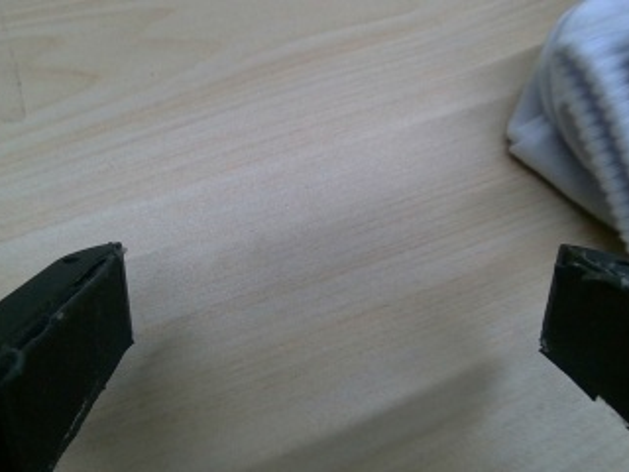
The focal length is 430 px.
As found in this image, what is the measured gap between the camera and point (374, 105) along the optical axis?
6.10 inches

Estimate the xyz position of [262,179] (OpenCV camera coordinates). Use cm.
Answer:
(-1.7, -1.8, 14.0)

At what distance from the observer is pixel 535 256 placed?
14.1 centimetres

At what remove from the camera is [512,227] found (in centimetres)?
14.4

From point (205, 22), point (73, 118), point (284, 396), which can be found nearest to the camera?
point (284, 396)

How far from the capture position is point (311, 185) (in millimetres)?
141

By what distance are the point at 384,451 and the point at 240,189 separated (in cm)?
8.8

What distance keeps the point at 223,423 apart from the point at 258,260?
47 mm

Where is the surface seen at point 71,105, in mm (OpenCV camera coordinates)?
(-84, -45, 143)

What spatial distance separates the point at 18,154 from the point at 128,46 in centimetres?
5.5

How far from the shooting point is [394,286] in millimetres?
132

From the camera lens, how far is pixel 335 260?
13.3 cm

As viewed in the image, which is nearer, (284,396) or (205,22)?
(284,396)

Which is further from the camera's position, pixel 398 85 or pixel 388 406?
pixel 398 85

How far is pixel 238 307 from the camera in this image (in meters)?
0.125

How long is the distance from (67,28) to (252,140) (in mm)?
85

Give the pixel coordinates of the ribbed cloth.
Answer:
[628,126]

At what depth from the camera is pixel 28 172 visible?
5.20 inches
